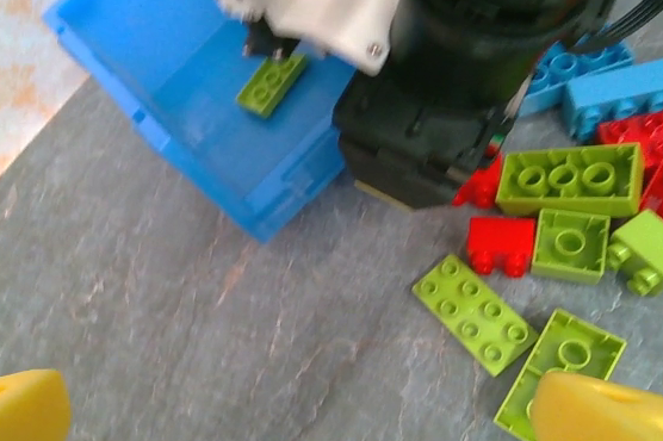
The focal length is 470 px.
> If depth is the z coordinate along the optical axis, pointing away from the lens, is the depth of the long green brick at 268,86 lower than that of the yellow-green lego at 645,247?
no
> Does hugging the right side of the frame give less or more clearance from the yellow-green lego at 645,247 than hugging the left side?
less
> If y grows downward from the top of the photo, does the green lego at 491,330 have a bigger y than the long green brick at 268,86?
yes
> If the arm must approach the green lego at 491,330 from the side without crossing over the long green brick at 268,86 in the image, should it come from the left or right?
right
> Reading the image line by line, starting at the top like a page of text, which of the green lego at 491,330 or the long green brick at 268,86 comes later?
the green lego
